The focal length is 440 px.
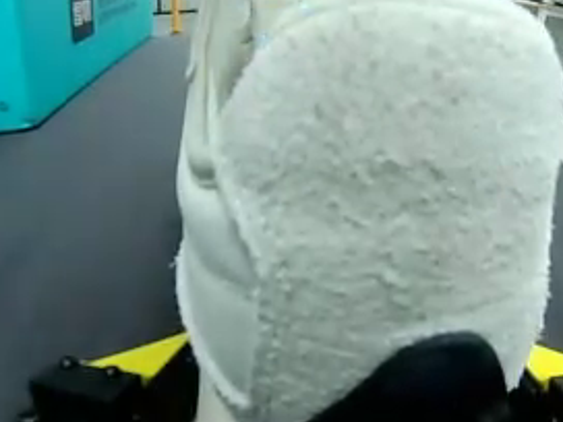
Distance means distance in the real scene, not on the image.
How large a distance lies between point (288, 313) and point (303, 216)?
0.050 feet

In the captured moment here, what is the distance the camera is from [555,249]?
18.5 centimetres

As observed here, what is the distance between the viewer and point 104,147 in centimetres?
28.5

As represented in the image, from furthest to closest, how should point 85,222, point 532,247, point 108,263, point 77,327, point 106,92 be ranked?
point 106,92
point 85,222
point 108,263
point 77,327
point 532,247

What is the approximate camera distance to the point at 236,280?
6.8 cm

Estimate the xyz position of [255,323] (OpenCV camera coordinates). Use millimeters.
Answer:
(-4, 17, 66)

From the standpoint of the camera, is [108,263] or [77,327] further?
[108,263]

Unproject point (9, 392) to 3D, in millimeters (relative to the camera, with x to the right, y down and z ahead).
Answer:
(-98, 64, 123)

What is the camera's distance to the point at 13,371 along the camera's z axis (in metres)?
0.130

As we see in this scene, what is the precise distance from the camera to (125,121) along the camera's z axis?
0.327 meters

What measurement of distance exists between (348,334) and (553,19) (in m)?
3.829

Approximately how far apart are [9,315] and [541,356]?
18.7 centimetres

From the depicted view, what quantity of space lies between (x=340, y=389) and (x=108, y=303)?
0.126 metres

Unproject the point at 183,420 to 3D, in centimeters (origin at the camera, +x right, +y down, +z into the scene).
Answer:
(-2.4, 4.9, 9.3)

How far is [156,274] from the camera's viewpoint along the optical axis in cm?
17.8

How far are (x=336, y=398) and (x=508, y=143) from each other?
47 millimetres

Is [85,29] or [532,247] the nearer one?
[532,247]

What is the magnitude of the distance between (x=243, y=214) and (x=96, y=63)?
1.502ft

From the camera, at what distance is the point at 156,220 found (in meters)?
0.211

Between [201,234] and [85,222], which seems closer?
[201,234]

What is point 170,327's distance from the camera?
0.153 metres

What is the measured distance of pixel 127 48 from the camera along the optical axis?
0.530m

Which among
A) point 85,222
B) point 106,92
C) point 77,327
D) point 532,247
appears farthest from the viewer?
point 106,92
